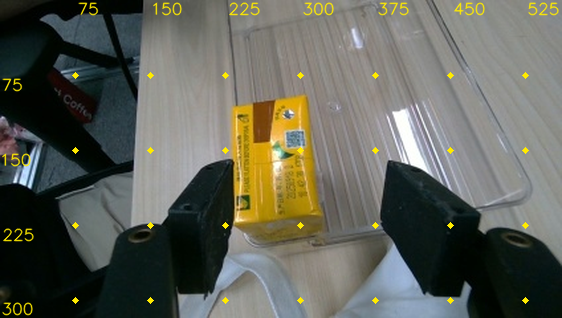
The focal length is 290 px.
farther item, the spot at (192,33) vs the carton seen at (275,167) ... The spot at (192,33).
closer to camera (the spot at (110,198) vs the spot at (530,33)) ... The spot at (530,33).
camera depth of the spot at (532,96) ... 249 mm.
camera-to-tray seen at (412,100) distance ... 264 mm.
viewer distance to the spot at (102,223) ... 358 mm.
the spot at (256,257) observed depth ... 192 mm.
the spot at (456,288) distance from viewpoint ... 71 mm.
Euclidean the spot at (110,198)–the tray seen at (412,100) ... 375 mm.
